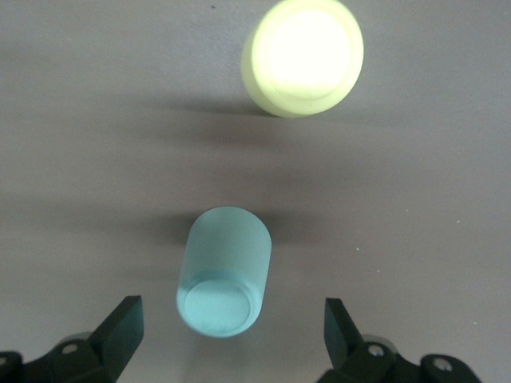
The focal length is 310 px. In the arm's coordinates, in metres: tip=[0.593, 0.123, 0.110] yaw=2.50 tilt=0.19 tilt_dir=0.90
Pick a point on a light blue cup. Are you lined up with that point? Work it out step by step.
Light blue cup: at (224, 271)
Spot straight below the gripper: (240, 267)
Gap right in the image ≈ -0.009 m
Gap up in the image ≈ 0.001 m
Image right, in the arm's axes = (cos(yaw), sin(yaw)) = (cos(2.50), sin(2.50)) = (-0.801, 0.598)
Image up, in the arm's axes = (-sin(yaw), cos(yaw)) = (-0.598, -0.801)
Move = gap right × image right + gap up × image up = -0.009 × (-0.801, 0.598) + 0.001 × (-0.598, -0.801) = (0.007, -0.006) m
New position = tip + move = (0.593, 0.123) + (0.007, -0.006) = (0.600, 0.117) m
Distance to move = √(0.007² + (-0.006)²) = 0.009 m
Lined up (within 0.02 m)? 0.009 < 0.02, so yes
